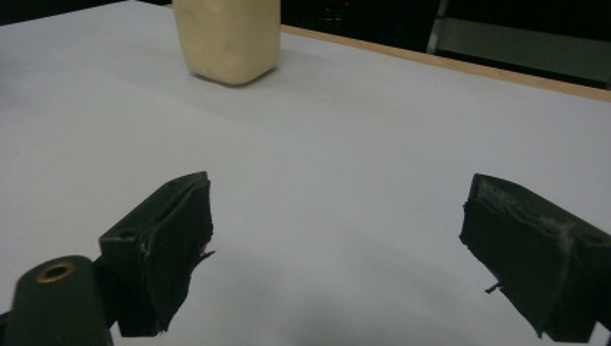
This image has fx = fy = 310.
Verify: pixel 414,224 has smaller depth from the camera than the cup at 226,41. Yes.
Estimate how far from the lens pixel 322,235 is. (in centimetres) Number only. 17.8
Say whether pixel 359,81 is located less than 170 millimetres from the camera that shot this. No.
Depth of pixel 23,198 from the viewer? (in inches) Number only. 7.6
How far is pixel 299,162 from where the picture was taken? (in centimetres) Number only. 22.8
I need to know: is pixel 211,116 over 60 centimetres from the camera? No.
